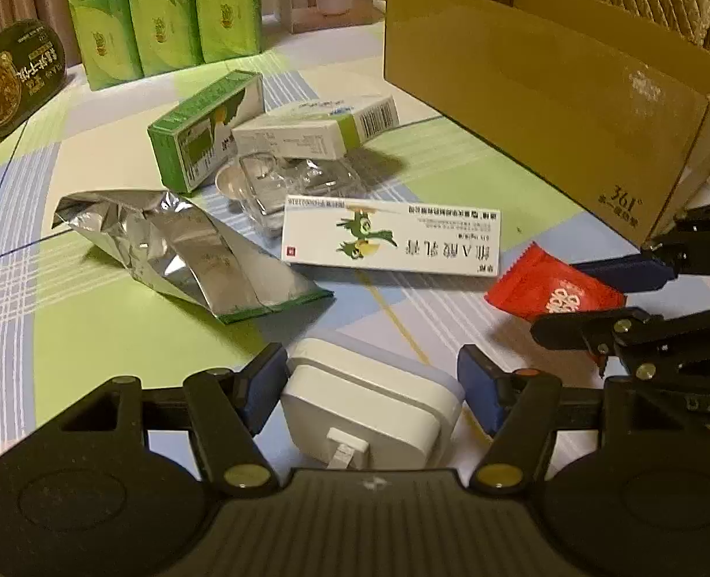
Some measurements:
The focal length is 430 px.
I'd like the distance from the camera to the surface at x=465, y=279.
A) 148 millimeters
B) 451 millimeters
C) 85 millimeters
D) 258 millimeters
D) 258 millimeters
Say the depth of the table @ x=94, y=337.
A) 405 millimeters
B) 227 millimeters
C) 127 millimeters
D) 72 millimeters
B) 227 millimeters
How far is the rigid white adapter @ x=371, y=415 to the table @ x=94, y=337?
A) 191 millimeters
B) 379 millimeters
A) 191 millimeters
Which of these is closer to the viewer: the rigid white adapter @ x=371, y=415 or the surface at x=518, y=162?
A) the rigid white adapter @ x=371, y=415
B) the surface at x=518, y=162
A) the rigid white adapter @ x=371, y=415
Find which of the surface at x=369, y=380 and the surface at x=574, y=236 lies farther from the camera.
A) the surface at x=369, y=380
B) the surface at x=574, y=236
B) the surface at x=574, y=236
